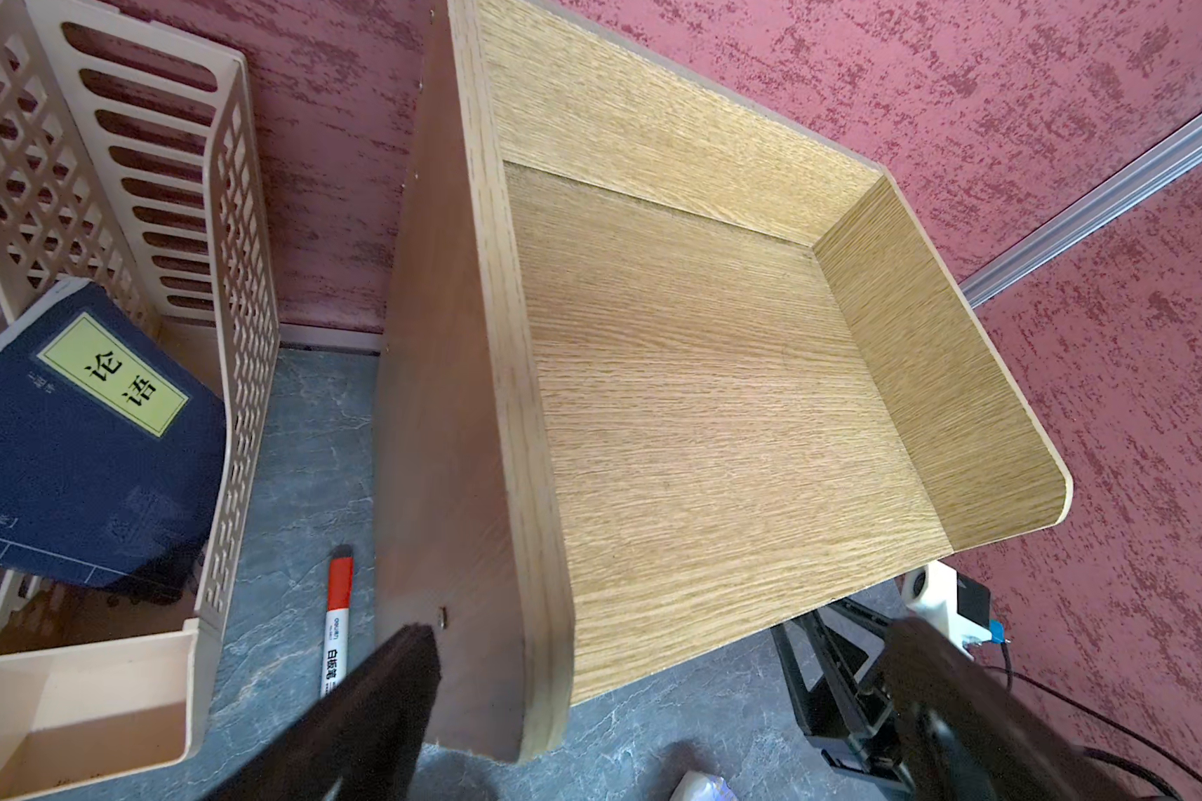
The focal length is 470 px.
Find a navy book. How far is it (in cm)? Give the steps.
Location: (104, 434)
Opposite edges: (110, 297), (110, 590)
Apparent size = 590 - 297 = 293 px
Physical size ≈ 17.4 cm
Depth = focal length * physical size / apparent size = 470 * 17.4 / 293 = 27.9 cm
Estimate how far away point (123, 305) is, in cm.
34.9
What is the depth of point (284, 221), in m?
0.394
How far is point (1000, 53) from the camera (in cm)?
40.6
